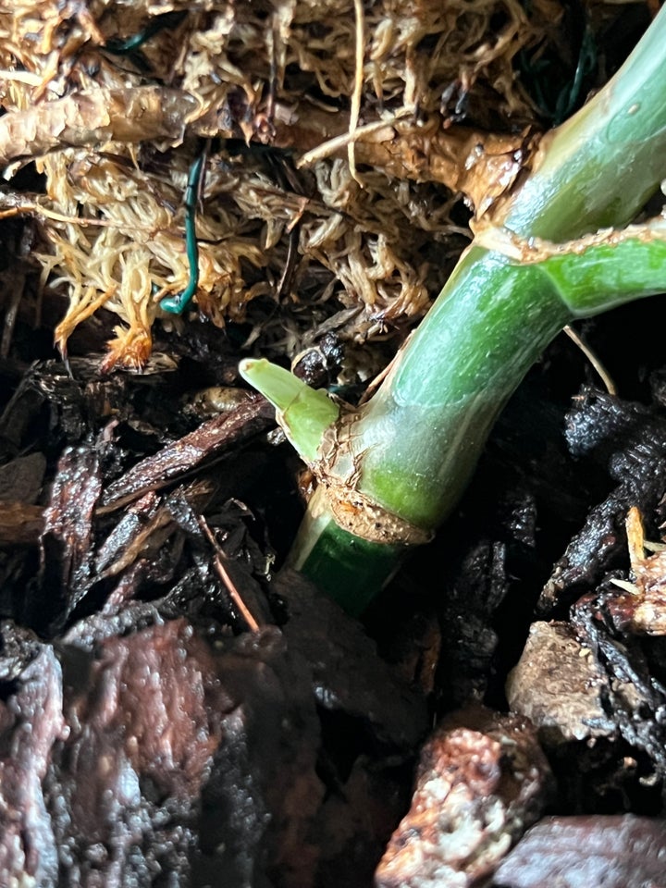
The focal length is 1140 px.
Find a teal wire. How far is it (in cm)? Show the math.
Position in the image: (190, 242)
Opposite edges: (178, 313), (199, 155)
Apparent size = √((199 - 178)² + (313 - 155)²) = 159 px
Physical size ≈ 2.3 cm
Distance from the camera = focal length × physical size / apparent size = 1140 × 2.3 / 159 = 16.5 cm
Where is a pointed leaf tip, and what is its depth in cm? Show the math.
Position in the image: (292, 404)
Opposite edges: (250, 358), (321, 438)
Apparent size = √((321 - 250)² + (438 - 358)²) = 107 px
Physical size ≈ 1.6 cm
Distance from the camera = focal length × physical size / apparent size = 1140 × 1.6 / 107 = 17.0 cm
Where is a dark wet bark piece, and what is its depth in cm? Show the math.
Position in the image: (350, 666)
Opposite edges: (276, 577), (414, 744)
Apparent size = √((414 - 276)² + (744 - 577)²) = 217 px
Physical size ≈ 3.0 cm
Distance from the camera = focal length × physical size / apparent size = 1140 × 3.0 / 217 = 15.8 cm
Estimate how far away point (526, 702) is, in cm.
15.6
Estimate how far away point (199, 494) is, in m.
0.17
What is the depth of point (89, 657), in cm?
15.1
